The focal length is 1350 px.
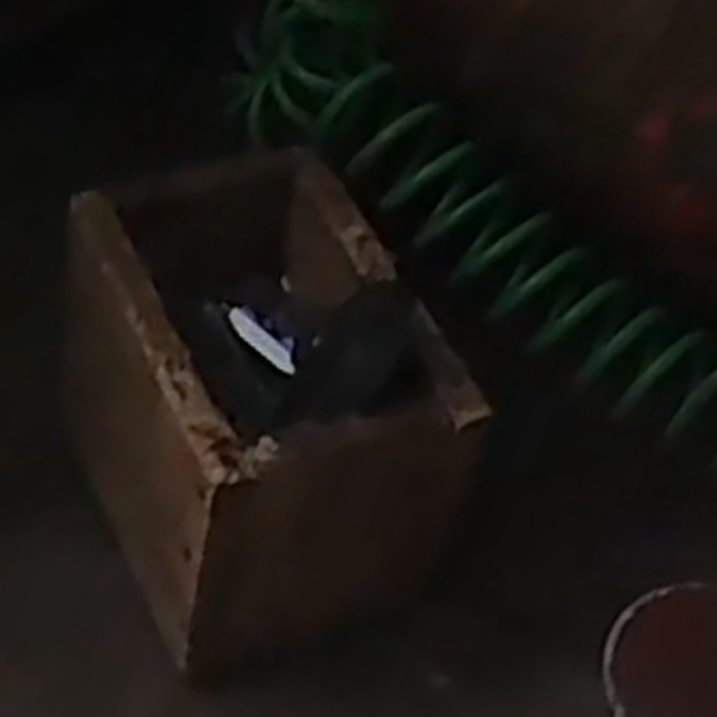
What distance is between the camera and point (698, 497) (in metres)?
0.693

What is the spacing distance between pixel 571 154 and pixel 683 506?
181mm

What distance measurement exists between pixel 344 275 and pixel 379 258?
0.80 inches

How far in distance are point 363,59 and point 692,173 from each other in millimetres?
177

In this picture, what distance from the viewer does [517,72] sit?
2.426 feet

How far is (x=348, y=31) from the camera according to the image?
2.355 ft

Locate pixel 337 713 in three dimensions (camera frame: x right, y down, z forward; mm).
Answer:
(-10, 187, 699)

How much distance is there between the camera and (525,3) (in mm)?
713

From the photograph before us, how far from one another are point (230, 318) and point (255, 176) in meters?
0.086

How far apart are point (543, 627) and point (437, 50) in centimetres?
30.2

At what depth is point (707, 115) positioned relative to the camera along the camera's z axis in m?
0.661

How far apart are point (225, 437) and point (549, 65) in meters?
0.282

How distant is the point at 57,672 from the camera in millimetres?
670

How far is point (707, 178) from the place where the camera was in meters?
0.666

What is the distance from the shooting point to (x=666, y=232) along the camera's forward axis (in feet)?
2.234

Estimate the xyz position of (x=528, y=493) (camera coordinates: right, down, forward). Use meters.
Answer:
(0.087, 0.071, 0.713)

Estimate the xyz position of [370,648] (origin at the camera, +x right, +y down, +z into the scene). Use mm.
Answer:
(7, 156, 721)

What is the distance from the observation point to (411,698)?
71.5cm
